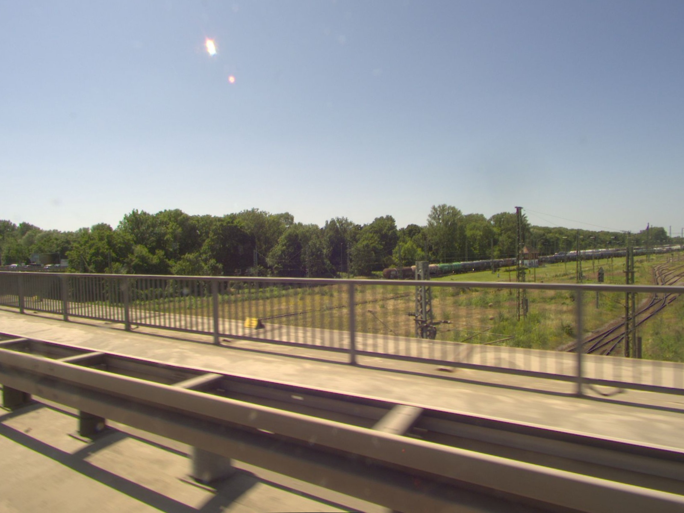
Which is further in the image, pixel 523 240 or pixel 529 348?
pixel 523 240

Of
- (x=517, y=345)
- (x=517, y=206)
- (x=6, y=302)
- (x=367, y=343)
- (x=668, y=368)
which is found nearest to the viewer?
(x=6, y=302)

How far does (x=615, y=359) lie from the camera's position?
37354mm

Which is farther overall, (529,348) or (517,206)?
(517,206)

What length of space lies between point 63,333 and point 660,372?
38.9 m

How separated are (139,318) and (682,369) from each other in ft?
129

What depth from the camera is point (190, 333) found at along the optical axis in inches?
277

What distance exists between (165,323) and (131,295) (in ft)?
3.09

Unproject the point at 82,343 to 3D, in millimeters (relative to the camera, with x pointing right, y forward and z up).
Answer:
(-4115, 6377, -1322)

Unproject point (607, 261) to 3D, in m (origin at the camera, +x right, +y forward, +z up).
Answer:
(28.69, 47.53, -0.54)

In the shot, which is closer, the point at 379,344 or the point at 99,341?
the point at 99,341

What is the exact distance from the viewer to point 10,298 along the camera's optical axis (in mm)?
10409

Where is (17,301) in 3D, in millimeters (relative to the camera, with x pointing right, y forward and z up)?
(-8211, 10098, -1089)

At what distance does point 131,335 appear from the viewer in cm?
689

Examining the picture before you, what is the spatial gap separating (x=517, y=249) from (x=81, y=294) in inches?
2075

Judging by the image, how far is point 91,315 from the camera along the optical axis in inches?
320

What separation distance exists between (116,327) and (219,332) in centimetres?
275

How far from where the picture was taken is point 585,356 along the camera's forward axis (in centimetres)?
3859

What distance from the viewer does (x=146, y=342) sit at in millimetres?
6443

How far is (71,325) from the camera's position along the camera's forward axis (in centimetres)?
792

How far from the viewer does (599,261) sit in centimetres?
4807

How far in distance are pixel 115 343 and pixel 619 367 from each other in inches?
1465

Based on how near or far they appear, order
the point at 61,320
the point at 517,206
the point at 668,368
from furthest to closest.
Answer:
the point at 517,206 → the point at 668,368 → the point at 61,320
